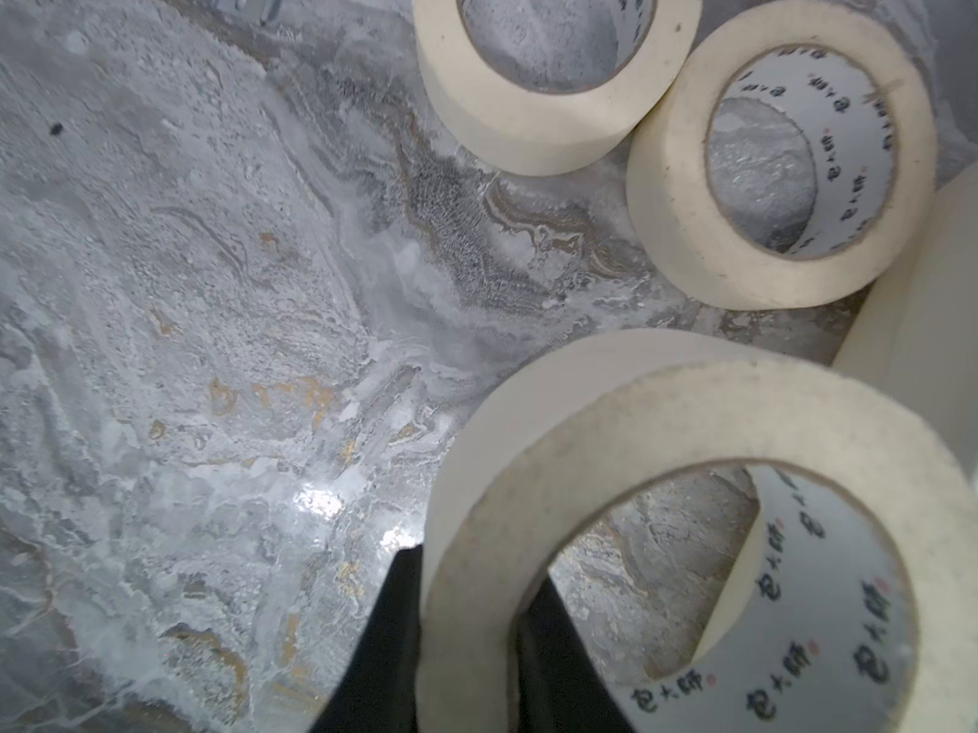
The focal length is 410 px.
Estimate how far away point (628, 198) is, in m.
0.20
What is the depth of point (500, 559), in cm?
6.6
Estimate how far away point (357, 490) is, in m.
0.20
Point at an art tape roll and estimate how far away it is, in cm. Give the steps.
Pixel: (804, 57)
Opposite edges: (675, 81), (903, 246)
Apparent size = √((903 - 675)² + (246 - 81)²) = 281 px
Physical size ≈ 11.3 cm
Depth = focal length × physical size / apparent size = 410 × 11.3 / 281 = 16.5 cm
